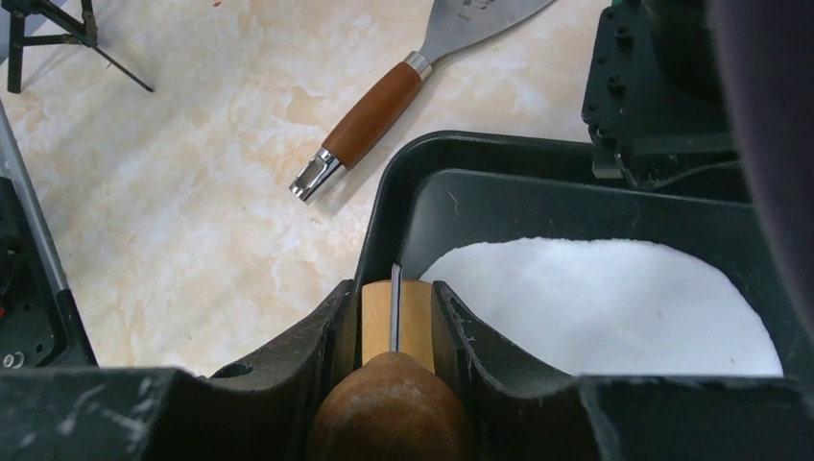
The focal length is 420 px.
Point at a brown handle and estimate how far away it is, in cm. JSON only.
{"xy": [371, 117], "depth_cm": 26.8}
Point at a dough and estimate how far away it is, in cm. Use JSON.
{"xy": [611, 306], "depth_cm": 21.1}
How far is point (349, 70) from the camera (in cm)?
30.8
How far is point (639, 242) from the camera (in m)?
0.22
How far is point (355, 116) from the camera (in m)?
0.27
